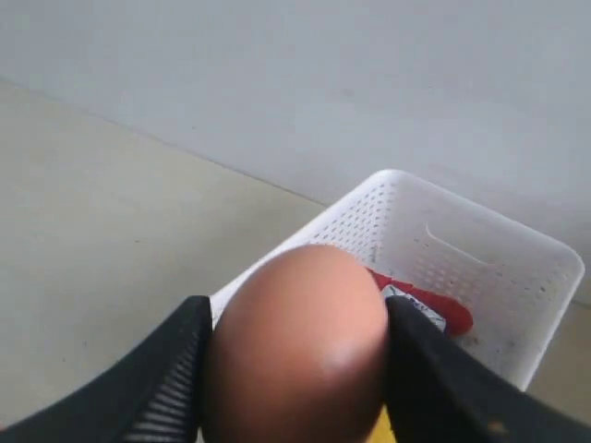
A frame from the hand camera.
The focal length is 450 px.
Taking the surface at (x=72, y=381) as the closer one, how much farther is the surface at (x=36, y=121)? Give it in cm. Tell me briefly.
Just about 26.1 centimetres.
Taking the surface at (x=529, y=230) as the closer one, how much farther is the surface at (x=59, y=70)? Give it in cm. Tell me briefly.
Just about 26.8 centimetres.
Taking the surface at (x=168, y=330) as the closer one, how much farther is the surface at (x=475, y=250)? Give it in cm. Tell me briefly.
Just about 23.4 centimetres.
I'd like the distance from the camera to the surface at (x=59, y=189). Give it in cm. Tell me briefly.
46.3 centimetres from the camera.
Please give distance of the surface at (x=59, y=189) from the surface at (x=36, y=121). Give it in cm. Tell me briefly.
Close to 15.6 centimetres.
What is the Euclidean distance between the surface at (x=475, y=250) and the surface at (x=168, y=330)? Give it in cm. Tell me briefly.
roughly 28.2 centimetres
